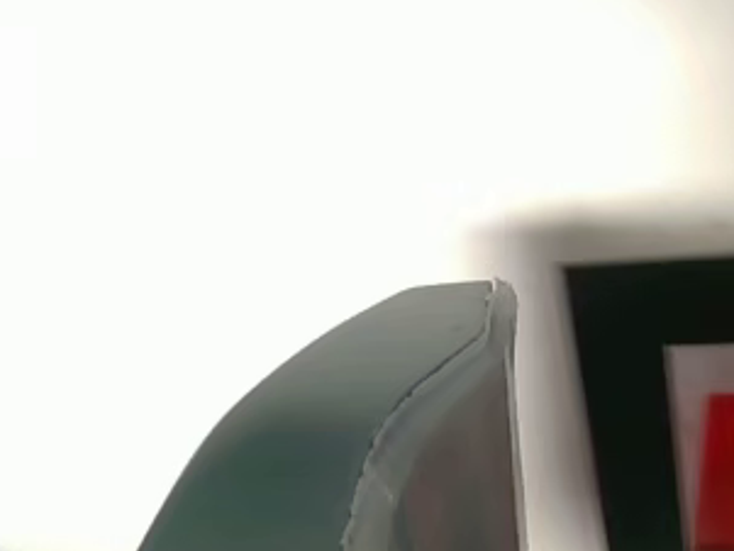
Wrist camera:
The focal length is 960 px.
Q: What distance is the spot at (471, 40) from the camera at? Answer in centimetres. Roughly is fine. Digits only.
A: 16
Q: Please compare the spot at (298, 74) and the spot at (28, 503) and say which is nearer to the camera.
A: spot at (298, 74)
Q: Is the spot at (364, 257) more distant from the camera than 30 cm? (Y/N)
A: N
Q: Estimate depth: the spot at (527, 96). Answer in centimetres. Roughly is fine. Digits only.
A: 16
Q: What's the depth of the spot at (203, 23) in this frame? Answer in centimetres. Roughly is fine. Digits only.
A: 17
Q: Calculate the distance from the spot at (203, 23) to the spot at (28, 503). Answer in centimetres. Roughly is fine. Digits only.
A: 14
